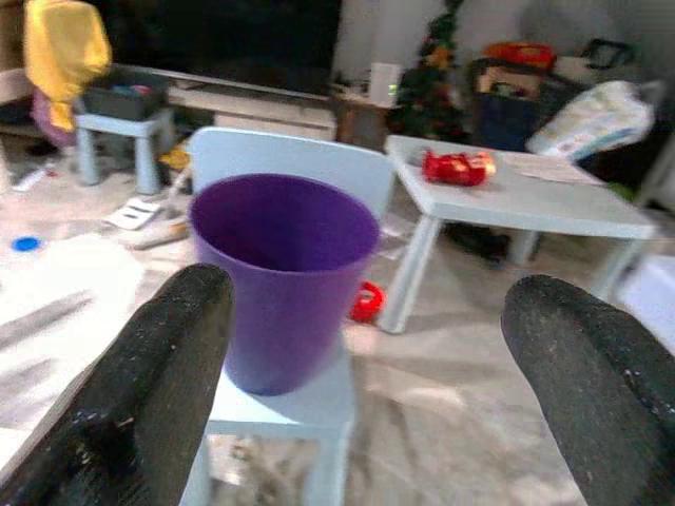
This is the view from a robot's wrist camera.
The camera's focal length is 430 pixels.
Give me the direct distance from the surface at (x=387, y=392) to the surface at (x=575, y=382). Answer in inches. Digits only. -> 42.5
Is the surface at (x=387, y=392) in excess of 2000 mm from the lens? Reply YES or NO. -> NO
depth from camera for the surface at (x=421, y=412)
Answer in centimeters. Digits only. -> 106.5
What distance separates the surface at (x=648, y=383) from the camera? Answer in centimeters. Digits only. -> 6.1
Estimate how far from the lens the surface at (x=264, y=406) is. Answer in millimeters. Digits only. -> 693
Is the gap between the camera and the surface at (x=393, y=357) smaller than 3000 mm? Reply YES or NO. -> YES
